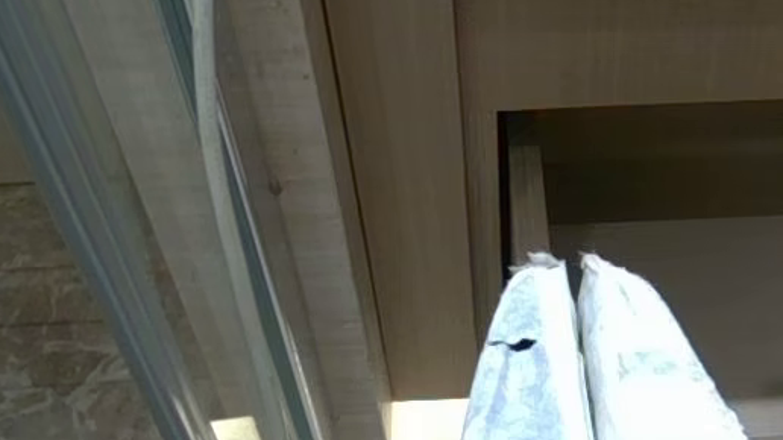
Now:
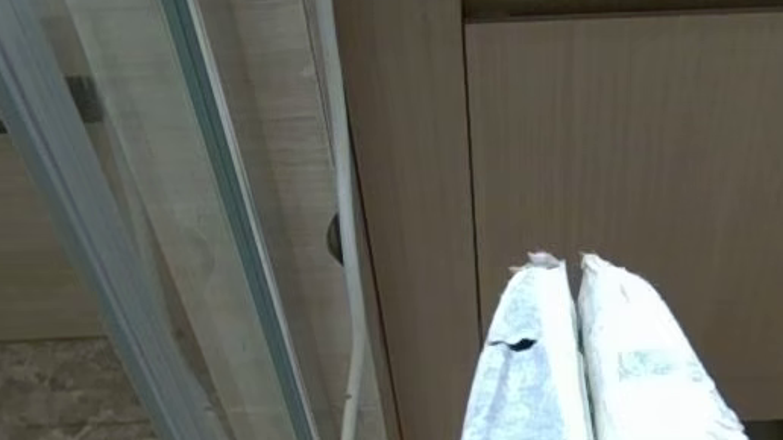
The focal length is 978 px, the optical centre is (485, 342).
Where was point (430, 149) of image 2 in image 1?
out of view
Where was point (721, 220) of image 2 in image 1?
out of view
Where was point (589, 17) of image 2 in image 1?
out of view
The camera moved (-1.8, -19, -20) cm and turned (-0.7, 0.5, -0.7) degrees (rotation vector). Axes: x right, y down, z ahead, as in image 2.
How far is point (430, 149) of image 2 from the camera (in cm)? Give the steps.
Match in image 1: out of view, so can't triangulate
Depth by eye ≈ 49.5 cm
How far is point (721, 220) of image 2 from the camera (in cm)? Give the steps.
Match in image 1: out of view, so can't triangulate
Depth by eye ≈ 54.0 cm
